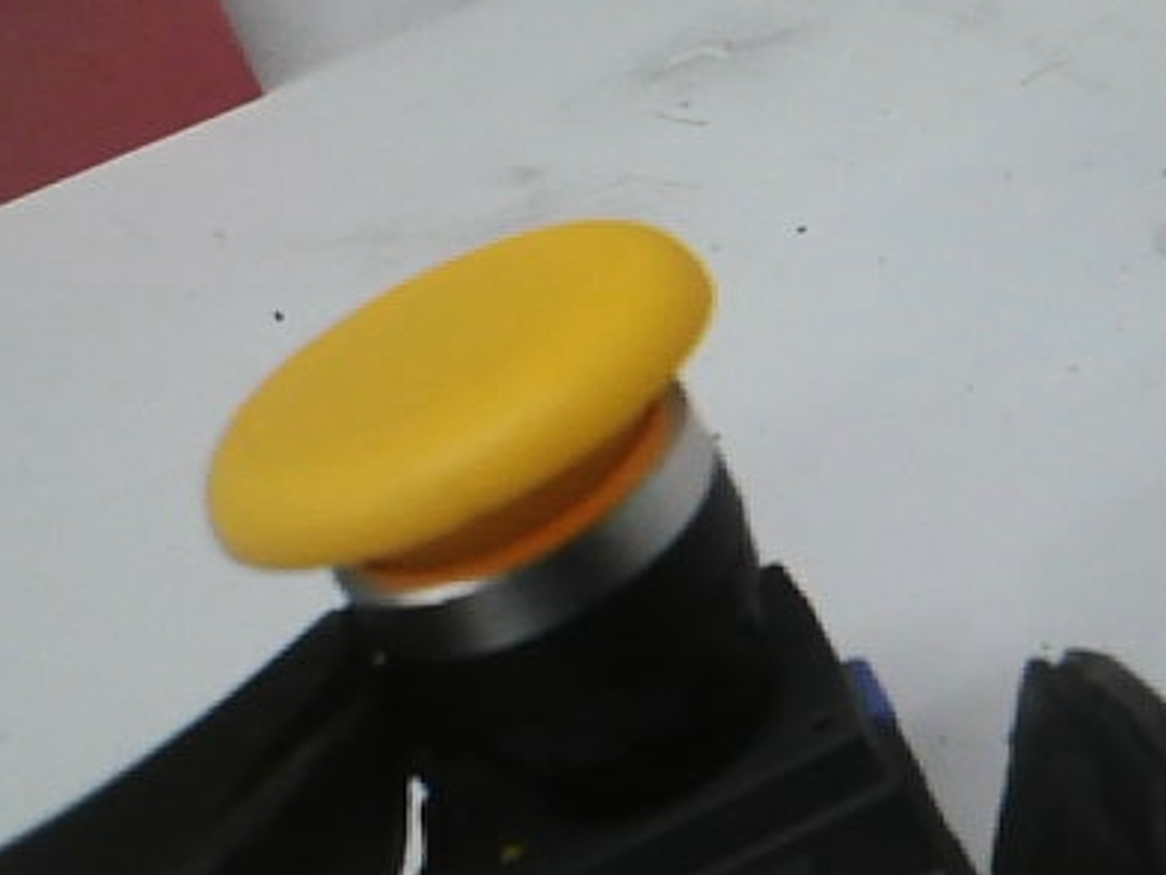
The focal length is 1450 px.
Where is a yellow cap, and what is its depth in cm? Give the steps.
Location: (476, 407)
Edge pixels: (234, 556), (705, 274)
Size in the image = sqrt((705 - 234)**2 + (556 - 274)**2) = 549 px
True size ~ 3.9 cm
Depth = focal length * true size / size in the image = 1450 * 3.9 / 549 = 10.3 cm
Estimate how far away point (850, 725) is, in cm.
10.8
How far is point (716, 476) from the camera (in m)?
0.107
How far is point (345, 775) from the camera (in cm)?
10.0
